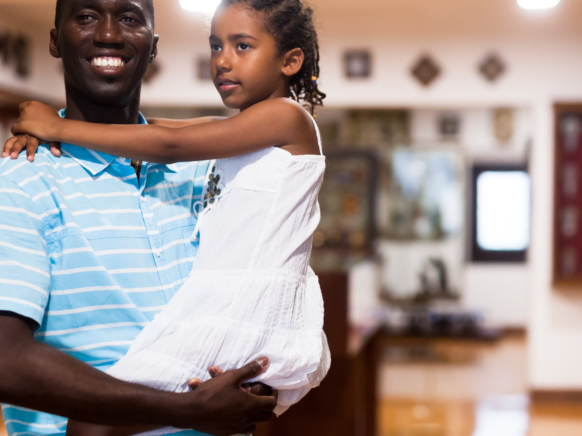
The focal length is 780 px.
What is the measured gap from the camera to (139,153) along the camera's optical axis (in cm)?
125

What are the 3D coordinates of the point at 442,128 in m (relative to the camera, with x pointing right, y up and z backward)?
(1.76, 1.04, -9.07)

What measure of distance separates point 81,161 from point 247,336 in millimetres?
379

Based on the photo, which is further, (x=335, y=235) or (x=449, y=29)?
(x=335, y=235)

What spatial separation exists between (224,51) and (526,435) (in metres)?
4.59

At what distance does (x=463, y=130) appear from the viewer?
30.8 ft

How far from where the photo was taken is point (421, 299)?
8.92m

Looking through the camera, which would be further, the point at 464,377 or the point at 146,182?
the point at 464,377

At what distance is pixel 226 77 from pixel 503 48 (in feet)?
16.9

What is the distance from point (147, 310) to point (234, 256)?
0.17 m

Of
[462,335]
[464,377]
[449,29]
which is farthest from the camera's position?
[462,335]

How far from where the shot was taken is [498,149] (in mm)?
9948

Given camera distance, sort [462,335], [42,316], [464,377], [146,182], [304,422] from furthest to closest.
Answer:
[462,335]
[464,377]
[304,422]
[146,182]
[42,316]

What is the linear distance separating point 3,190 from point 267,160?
0.47m

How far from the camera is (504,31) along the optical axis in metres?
6.10

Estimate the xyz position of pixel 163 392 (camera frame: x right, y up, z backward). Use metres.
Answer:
(-0.18, -0.24, -1.09)

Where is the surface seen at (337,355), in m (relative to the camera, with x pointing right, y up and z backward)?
(0.25, -0.74, -4.21)

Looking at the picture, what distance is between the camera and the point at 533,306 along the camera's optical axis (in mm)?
6317

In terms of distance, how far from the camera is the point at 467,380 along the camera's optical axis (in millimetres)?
7229

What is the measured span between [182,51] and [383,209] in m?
3.56

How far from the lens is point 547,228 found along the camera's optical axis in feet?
20.8

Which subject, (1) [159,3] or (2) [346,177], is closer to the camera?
(1) [159,3]

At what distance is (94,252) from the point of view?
3.76 ft
